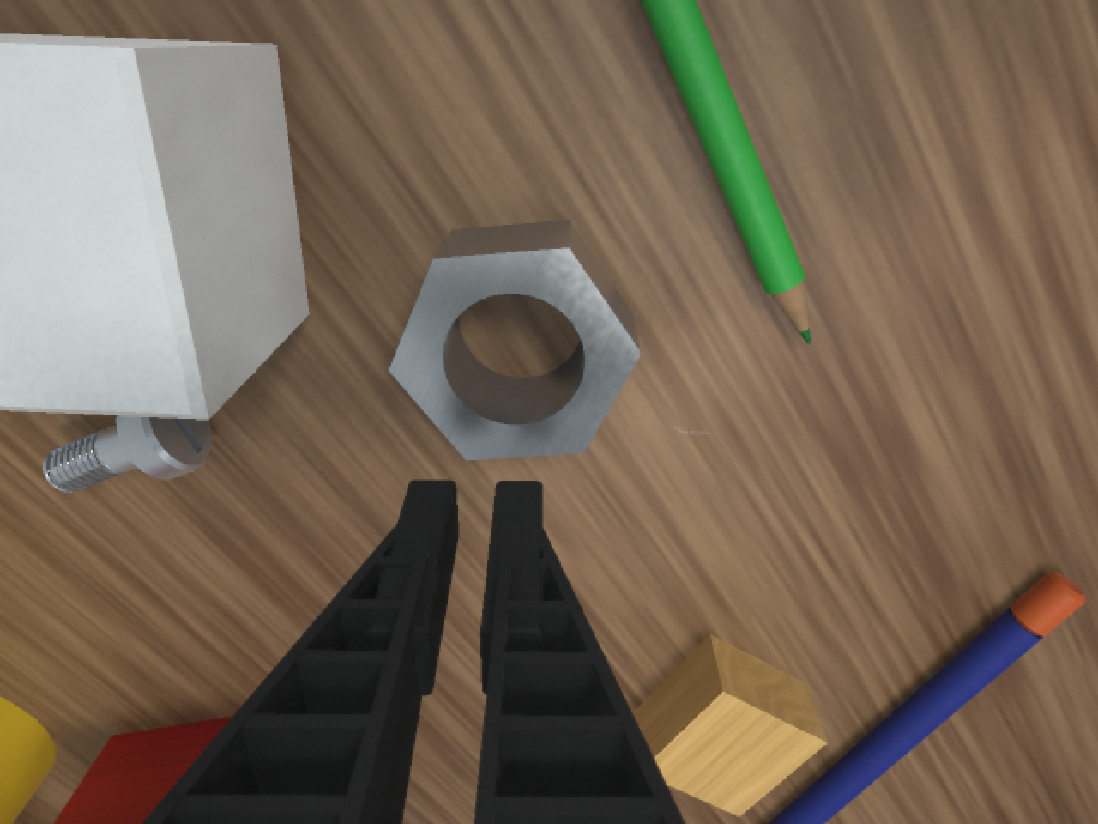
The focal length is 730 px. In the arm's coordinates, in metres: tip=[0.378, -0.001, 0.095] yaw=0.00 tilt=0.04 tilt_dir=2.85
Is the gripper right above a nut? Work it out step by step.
Nut: pixel (496, 399)
Going straight down, the gripper lands at: (488, 452)
Gap right in the image: about 0.001 m
Gap up in the image: about 0.007 m
Image right, in the arm's axes = (cos(yaw), sin(yaw)) = (cos(0.00), sin(0.00)) = (1.000, 0.000)
Image up, in the arm's axes = (-sin(yaw), cos(yaw)) = (0.000, 1.000)
Move = gap right * image right + gap up * image up = 0.001 * (1.000, 0.000) + 0.007 * (0.000, 1.000) = (0.001, 0.007) m
Target = tip + move = (0.378, -0.001) + (0.001, 0.007) = (0.379, 0.006) m
Distance to move = sqrt(0.001^2 + 0.007^2) = 0.007 m
Lined up (within 0.02 m)? 0.007 < 0.02, so yes
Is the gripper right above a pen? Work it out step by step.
Pen: pixel (729, 151)
Going straight down, the gripper lands at: (488, 452)
Gap right in the image: about 0.040 m
Gap up in the image: about 0.053 m
Image right, in the arm's axes = (cos(yaw), sin(yaw)) = (cos(0.00), sin(0.00)) = (1.000, 0.000)
Image up, in the arm's axes = (-sin(yaw), cos(yaw)) = (0.000, 1.000)
Move = gap right * image right + gap up * image up = 0.040 * (1.000, 0.000) + 0.053 * (0.000, 1.000) = (0.040, 0.053) m
Target = tip + move = (0.378, -0.001) + (0.040, 0.053) = (0.418, 0.052) m
Distance to move = sqrt(0.040^2 + 0.053^2) = 0.066 m
Lined up (within 0.02 m)? 0.066 >= 0.02, so no
